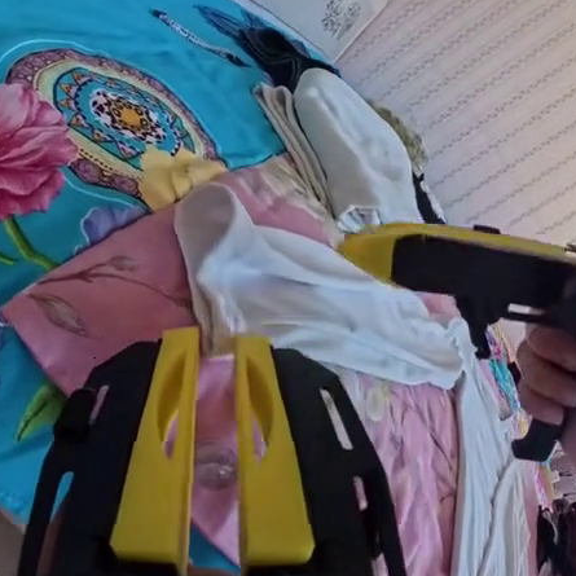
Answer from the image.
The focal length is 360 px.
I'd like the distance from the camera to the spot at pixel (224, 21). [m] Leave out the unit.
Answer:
0.687
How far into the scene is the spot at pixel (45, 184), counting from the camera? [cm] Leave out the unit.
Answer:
18.1
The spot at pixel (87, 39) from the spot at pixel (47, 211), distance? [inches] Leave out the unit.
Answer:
9.5
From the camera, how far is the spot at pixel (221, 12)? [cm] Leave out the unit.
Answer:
71.4
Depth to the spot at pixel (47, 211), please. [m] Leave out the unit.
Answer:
0.175
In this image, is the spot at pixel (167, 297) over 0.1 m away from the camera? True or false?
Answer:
True
